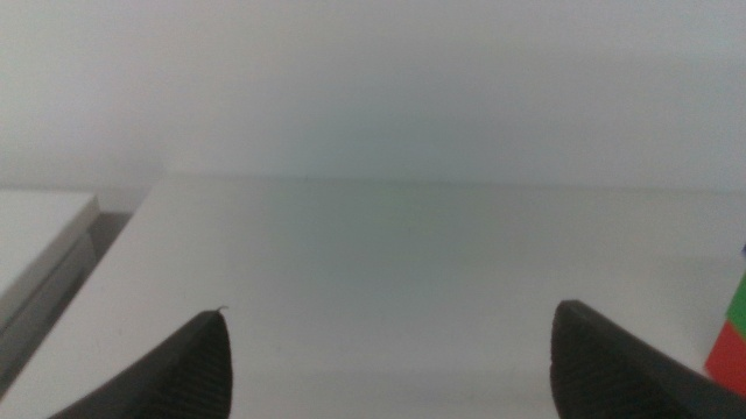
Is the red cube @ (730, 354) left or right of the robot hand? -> right
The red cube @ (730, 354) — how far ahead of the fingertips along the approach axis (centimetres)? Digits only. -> 20.9
